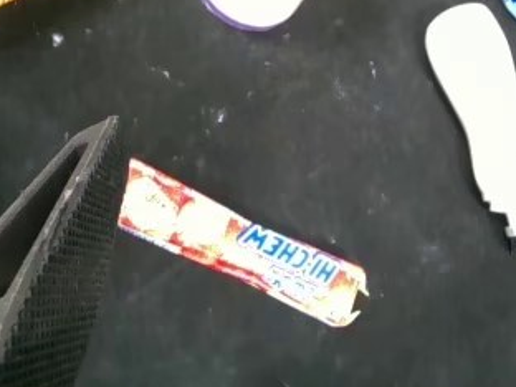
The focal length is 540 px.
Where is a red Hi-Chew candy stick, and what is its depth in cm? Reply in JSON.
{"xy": [171, 215], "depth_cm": 24.1}
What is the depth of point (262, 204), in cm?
27.3
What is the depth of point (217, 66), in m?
0.290
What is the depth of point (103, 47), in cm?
27.4
